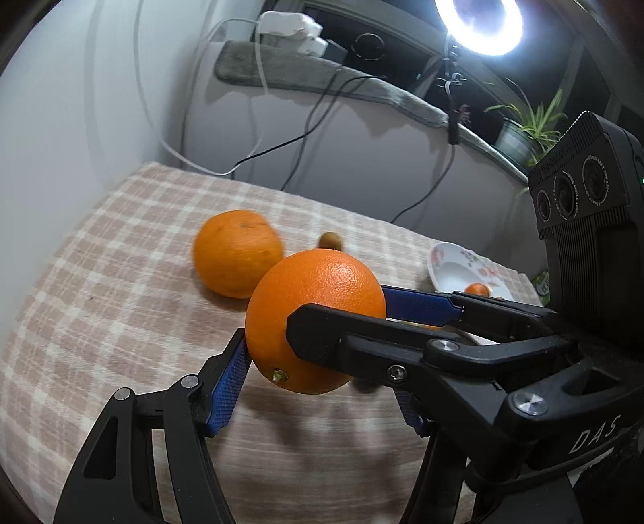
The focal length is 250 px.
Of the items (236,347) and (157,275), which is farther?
(157,275)

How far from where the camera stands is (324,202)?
1.679ft

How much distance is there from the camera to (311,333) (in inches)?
2.91

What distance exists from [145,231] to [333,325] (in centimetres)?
22.3

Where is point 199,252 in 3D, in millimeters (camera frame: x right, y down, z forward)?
(-84, -11, 163)

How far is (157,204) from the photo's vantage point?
0.23 m

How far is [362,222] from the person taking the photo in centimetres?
33.6

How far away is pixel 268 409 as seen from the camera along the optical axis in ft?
0.45

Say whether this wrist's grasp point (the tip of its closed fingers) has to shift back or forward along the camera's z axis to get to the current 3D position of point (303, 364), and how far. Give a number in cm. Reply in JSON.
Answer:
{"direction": "back", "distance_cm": 4.3}

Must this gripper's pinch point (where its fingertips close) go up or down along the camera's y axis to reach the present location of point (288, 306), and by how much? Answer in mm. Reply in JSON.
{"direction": "up", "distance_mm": 20}

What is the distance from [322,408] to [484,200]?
0.59 meters

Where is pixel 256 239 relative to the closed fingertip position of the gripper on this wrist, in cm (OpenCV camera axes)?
(-4.2, -5.5, 3.9)

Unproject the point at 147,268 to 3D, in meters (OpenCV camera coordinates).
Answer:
(-0.145, 0.000, 0.176)

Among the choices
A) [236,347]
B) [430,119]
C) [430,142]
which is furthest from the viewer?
[430,142]

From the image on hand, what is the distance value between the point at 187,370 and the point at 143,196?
8.39 inches

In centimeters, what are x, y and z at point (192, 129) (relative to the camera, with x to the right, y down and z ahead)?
(-24.1, -26.9, 38.1)

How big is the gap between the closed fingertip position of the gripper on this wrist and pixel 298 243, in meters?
0.14

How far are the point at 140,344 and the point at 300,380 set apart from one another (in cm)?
12.4

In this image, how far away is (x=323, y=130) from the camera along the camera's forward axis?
0.40 m

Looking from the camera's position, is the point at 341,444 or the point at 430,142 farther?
the point at 430,142

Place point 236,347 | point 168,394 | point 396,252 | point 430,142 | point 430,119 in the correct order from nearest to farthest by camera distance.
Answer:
point 168,394
point 236,347
point 396,252
point 430,119
point 430,142

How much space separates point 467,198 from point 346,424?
552mm

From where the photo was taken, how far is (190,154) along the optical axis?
16.46 inches

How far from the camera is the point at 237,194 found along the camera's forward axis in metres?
0.29

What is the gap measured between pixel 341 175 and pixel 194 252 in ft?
1.23

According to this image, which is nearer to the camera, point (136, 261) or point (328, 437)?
point (328, 437)

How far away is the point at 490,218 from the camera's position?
0.52 m
